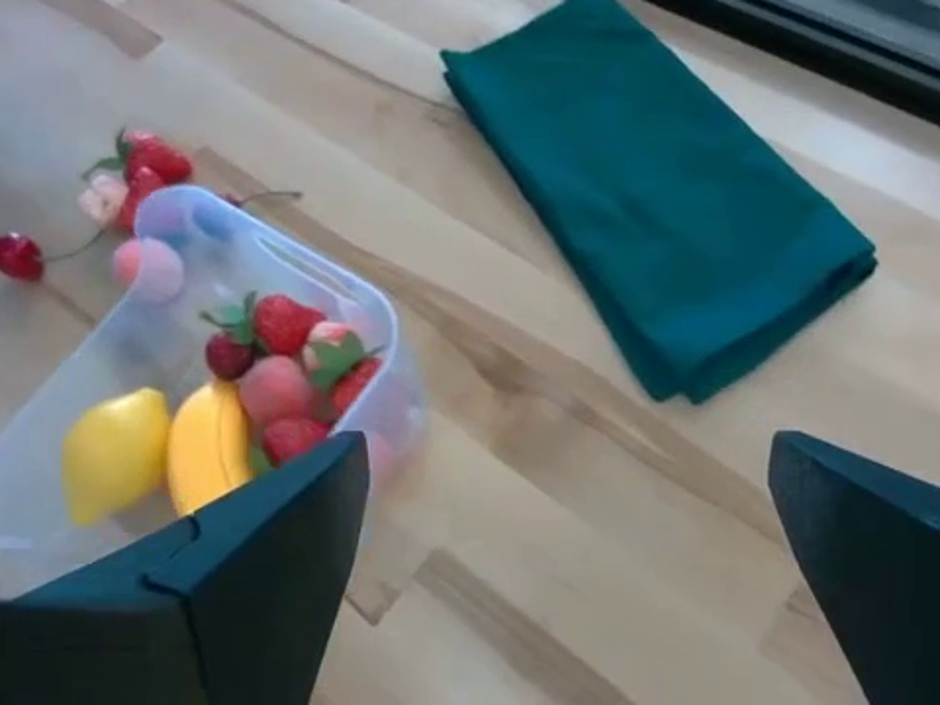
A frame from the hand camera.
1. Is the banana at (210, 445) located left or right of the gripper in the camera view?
Left
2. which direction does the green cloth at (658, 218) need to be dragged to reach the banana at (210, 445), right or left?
Left
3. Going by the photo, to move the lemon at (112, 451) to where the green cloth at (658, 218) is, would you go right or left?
Right
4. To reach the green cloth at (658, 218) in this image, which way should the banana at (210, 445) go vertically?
Up
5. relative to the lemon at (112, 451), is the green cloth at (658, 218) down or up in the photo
Up
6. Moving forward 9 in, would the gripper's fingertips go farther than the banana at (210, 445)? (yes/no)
Yes
